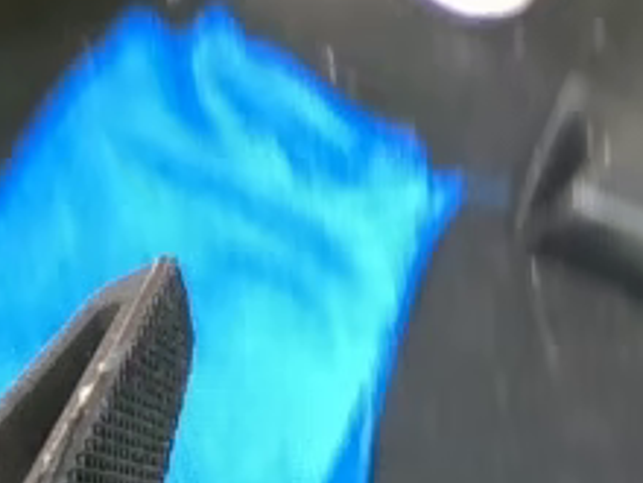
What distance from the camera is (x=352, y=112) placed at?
32.1 centimetres

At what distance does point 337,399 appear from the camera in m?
0.27

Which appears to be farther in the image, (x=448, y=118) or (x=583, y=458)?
(x=448, y=118)

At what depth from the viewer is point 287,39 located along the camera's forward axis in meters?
0.32

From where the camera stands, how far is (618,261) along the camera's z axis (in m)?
0.31

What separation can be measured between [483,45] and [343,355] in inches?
5.50

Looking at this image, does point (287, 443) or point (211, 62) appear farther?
point (211, 62)

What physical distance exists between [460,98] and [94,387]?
0.831ft

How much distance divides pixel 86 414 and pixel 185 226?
0.17 metres

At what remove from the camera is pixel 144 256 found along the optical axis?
25.9 cm

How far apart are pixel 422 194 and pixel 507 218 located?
5.3 centimetres

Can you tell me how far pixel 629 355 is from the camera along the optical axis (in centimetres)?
32.0

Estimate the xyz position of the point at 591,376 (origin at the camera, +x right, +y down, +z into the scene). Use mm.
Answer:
(93, 46, 313)

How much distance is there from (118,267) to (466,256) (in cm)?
11.7

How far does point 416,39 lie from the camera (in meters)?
0.34

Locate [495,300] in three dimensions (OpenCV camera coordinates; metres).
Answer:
(0.059, 0.020, 0.313)

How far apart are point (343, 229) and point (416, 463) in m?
0.08

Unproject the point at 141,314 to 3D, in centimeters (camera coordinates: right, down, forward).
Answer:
(-2.0, 0.9, 11.3)

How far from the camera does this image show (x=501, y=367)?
1.001ft

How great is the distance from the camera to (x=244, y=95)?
0.925 ft

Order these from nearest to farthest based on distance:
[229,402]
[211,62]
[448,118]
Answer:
[229,402] < [211,62] < [448,118]

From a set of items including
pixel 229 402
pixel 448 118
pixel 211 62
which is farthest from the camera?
pixel 448 118
